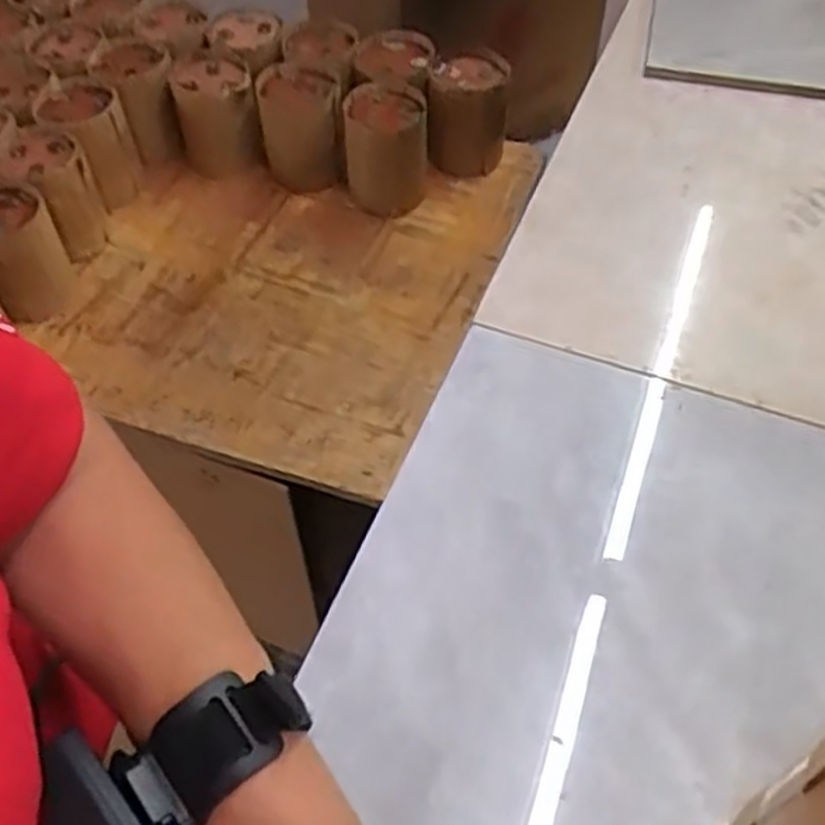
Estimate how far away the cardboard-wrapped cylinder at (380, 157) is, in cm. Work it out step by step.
Endpoints: (383, 81), (385, 217)
Physical size ~ 14.2 cm
Size in pixels = sqrt((385 - 383)**2 + (217 - 81)**2) = 136 px
Focal length ~ 880 px
Depth = focal length * physical size / size in pixels = 880 * 14.2 / 136 = 91.9 cm
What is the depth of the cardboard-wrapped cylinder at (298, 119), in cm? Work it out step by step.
Endpoints: (297, 63), (300, 191)
Physical size ~ 13.7 cm
Size in pixels = sqrt((300 - 297)**2 + (191 - 63)**2) = 128 px
Depth = focal length * physical size / size in pixels = 880 * 13.7 / 128 = 94.2 cm
